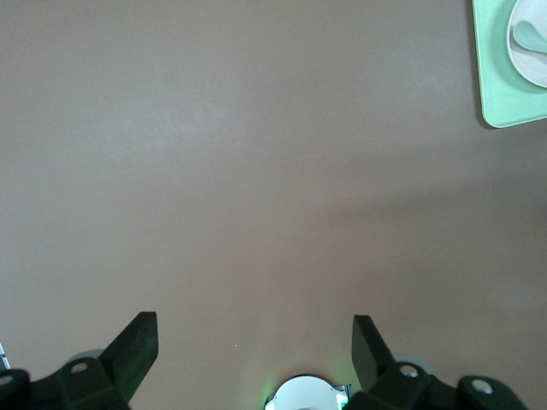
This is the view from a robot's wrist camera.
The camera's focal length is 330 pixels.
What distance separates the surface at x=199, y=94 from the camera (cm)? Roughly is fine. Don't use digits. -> sixty-one centimetres
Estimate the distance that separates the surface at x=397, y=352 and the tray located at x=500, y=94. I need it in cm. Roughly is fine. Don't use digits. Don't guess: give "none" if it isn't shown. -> fifty-five centimetres
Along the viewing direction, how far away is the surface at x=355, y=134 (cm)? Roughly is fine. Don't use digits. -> sixty-two centimetres
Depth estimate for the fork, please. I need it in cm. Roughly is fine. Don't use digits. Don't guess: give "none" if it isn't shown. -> none
